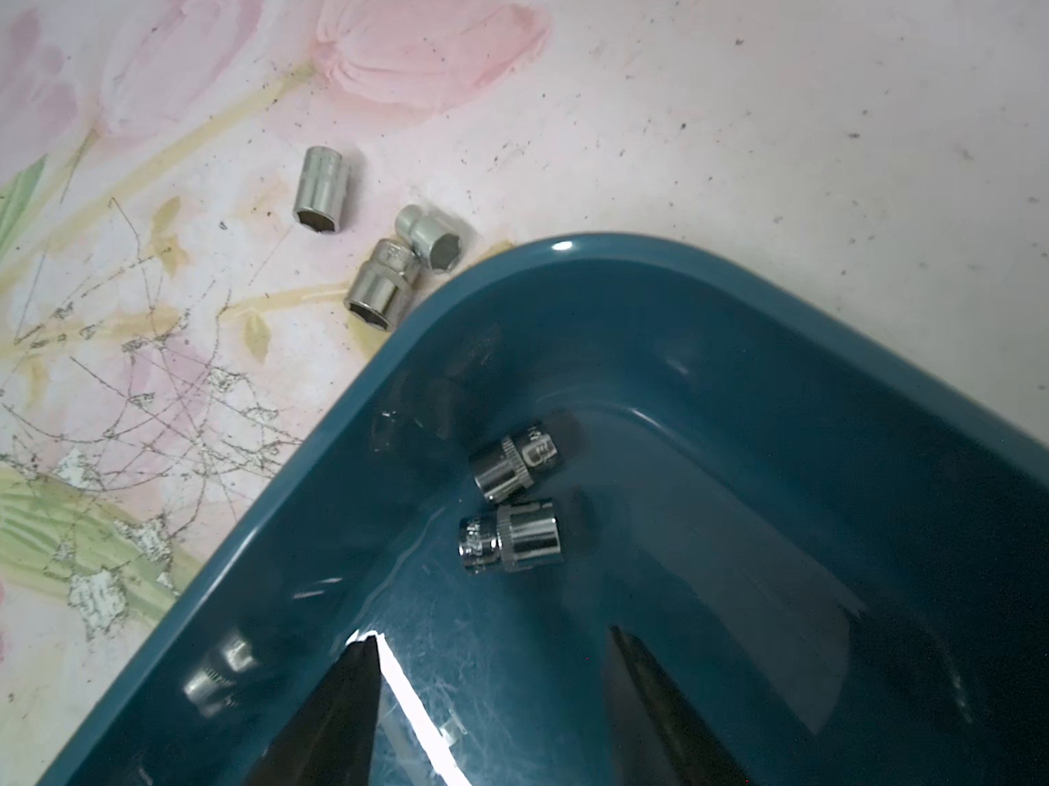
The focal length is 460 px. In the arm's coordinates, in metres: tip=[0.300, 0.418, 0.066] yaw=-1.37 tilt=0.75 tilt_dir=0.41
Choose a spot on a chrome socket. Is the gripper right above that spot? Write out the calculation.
Chrome socket: pixel (513, 539)
Spot straight below the gripper: (518, 624)
Gap right in the image ≈ 0.001 m
Gap up in the image ≈ 0.023 m
Image right, in the arm's axes = (cos(yaw), sin(yaw)) = (cos(-1.37), sin(-1.37)) = (0.199, -0.980)
Image up, in the arm's axes = (-sin(yaw), cos(yaw)) = (0.980, 0.199)
Move = gap right * image right + gap up * image up = 0.001 * (0.199, -0.980) + 0.023 * (0.980, 0.199) = (0.023, 0.004) m
New position = tip + move = (0.300, 0.418) + (0.023, 0.004) = (0.323, 0.422) m
Distance to move = sqrt(0.023^2 + 0.004^2) = 0.023 m
Lined up (within 0.02 m)? 0.023 >= 0.02, so no
